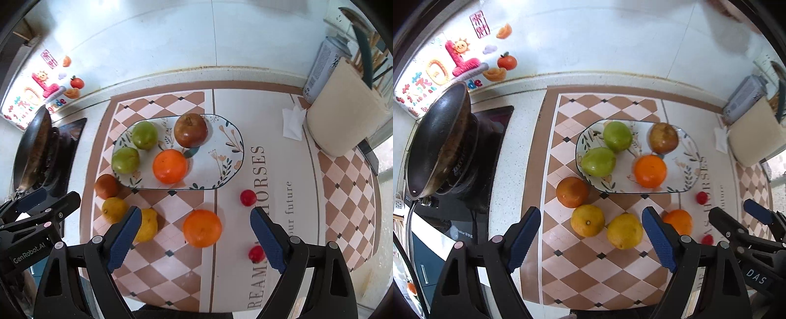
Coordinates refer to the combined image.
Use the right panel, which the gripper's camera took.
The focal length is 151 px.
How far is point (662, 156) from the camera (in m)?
0.304
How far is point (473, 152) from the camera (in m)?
0.268
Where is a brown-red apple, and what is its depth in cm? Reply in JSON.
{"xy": [663, 137], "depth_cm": 25.8}
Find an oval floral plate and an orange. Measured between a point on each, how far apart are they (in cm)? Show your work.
Oval floral plate: pixel (684, 176), depth ≈ 28.3 cm
Orange: pixel (649, 170), depth ≈ 24.4 cm
Gap across the image ≈ 10.4 cm
Depth gap = 28.3 − 24.4 = 3.9 cm
Total distance = √(gap across the image² + depth gap²) = √(10.4² + 3.9²) = 11.1 cm
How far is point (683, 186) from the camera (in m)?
0.269
